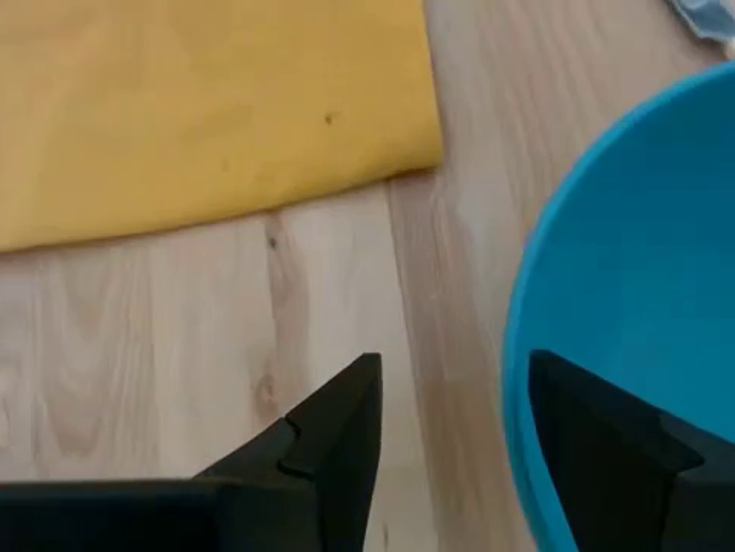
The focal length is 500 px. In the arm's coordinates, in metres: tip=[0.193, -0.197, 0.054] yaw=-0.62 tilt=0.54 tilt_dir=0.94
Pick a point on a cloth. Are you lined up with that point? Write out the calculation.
Cloth: pixel (120, 117)
Going straight down, the gripper lands at: (433, 372)
Gap right in the picture ≈ -0.120 m
Gap up in the picture ≈ 0.096 m
Picture right, in the arm's axes = (cos(yaw), sin(yaw)) = (cos(-0.62), sin(-0.62)) = (0.814, -0.581)
Picture up, in the arm's axes = (-sin(yaw), cos(yaw)) = (0.581, 0.814)
Move = gap right × picture right + gap up × picture up = -0.120 × (0.814, -0.581) + 0.096 × (0.581, 0.814) = (-0.042, 0.148) m
New position = tip + move = (0.193, -0.197) + (-0.042, 0.148) = (0.151, -0.049) m
Length of the move = √((-0.042)² + 0.148²) = 0.154 m
Lined up (within 0.02 m)? 0.154 ≥ 0.02, so no
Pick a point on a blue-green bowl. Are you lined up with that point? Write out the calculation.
Blue-green bowl: pixel (705, 276)
Going straight down, the gripper lands at: (433, 372)
Gap right in the picture ≈ 0.081 m
Gap up in the picture ≈ 0.028 m
Picture right, in the arm's axes = (cos(yaw), sin(yaw)) = (cos(-0.62), sin(-0.62)) = (0.814, -0.581)
Picture up, in the arm's axes = (-sin(yaw), cos(yaw)) = (0.581, 0.814)
Move = gap right × picture right + gap up × picture up = 0.081 × (0.814, -0.581) + 0.028 × (0.581, 0.814) = (0.082, -0.024) m
New position = tip + move = (0.193, -0.197) + (0.082, -0.024) = (0.275, -0.221) m
Length of the move = √(0.082² + (-0.024)²) = 0.085 m
Lined up (within 0.02 m)? 0.085 ≥ 0.02, so no
